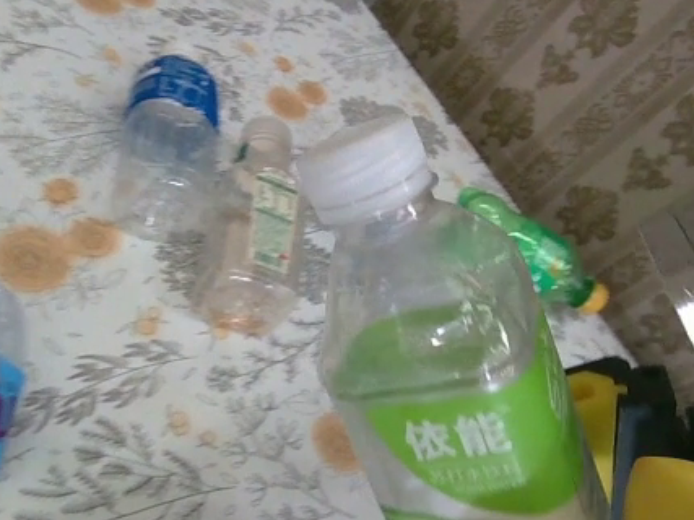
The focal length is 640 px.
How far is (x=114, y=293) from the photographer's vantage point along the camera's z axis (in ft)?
1.23

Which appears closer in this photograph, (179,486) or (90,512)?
(90,512)

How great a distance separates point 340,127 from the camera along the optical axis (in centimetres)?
58.8

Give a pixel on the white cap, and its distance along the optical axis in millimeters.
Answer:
(363, 168), 154 millimeters

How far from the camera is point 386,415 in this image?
0.16m

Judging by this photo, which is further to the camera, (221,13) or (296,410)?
(221,13)

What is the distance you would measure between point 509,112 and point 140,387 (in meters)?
0.54

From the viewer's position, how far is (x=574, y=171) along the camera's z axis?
69.5cm

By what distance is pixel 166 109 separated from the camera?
0.40 meters

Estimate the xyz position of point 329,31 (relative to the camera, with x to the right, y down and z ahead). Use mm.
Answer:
(-20, -241, 669)

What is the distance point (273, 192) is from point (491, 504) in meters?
0.28

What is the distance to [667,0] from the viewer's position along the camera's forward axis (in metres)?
0.60

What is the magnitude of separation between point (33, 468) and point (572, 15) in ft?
2.06

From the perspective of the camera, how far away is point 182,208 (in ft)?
1.30

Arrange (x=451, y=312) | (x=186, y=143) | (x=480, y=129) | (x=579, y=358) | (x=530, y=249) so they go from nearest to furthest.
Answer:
(x=451, y=312) → (x=186, y=143) → (x=530, y=249) → (x=579, y=358) → (x=480, y=129)

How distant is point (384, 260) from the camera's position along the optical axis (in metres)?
0.16

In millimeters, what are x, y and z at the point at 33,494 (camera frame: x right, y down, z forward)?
(-152, 114, 292)

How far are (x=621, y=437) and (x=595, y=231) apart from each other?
52.8cm
